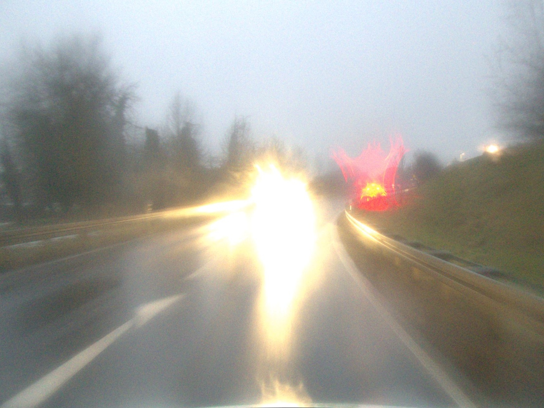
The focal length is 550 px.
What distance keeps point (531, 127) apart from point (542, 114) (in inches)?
101

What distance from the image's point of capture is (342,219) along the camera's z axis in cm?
2409

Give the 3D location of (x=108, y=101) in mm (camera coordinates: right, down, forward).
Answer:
(-7113, -4255, 24114)

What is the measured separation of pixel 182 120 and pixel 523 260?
97.0 ft

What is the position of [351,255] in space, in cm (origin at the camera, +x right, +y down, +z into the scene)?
(221, 137, 1524)

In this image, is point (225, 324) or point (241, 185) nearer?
point (225, 324)

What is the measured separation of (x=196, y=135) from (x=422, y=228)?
19991mm

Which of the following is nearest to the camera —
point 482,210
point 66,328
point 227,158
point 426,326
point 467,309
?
point 66,328

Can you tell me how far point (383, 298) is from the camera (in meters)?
8.64

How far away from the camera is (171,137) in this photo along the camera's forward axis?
38.0m

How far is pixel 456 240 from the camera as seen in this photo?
17560mm

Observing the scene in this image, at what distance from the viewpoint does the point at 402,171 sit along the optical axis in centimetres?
6298

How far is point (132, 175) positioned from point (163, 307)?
196ft

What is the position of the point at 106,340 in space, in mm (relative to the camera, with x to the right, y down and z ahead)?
(-1752, 1376, 5877)

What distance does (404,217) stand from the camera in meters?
31.5

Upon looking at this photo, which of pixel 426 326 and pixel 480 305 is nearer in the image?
pixel 426 326

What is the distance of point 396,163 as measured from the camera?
62.6 meters

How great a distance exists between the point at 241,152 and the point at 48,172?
18478 mm

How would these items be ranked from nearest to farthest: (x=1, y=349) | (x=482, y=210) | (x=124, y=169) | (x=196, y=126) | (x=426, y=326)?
(x=1, y=349), (x=426, y=326), (x=482, y=210), (x=196, y=126), (x=124, y=169)

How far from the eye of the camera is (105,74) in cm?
2357

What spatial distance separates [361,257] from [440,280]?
4494mm

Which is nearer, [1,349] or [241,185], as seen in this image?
[1,349]

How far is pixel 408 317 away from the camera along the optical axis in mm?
7432
